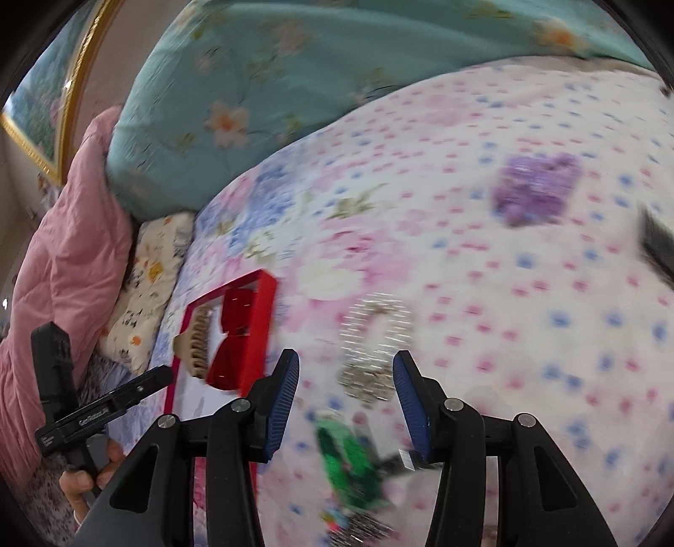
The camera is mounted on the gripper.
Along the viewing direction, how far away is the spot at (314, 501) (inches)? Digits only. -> 6.3
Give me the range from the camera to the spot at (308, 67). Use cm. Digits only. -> 27.0
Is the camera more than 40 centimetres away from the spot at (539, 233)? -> No
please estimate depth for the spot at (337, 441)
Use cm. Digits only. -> 16.8
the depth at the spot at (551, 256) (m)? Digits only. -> 0.136
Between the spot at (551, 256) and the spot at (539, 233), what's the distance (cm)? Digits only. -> 2.2
